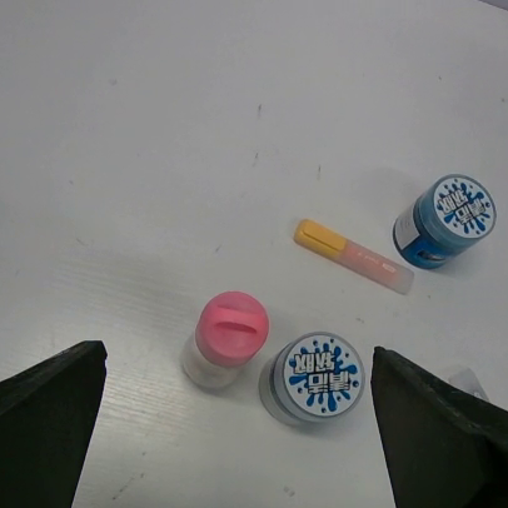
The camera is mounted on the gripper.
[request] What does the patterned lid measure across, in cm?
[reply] approximately 6.5 centimeters
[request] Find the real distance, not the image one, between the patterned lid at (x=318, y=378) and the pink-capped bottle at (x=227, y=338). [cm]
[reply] approximately 9.3 centimeters
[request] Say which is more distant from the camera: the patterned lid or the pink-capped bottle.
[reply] the patterned lid
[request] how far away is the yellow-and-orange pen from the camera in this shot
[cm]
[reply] approximately 44.7 centimeters
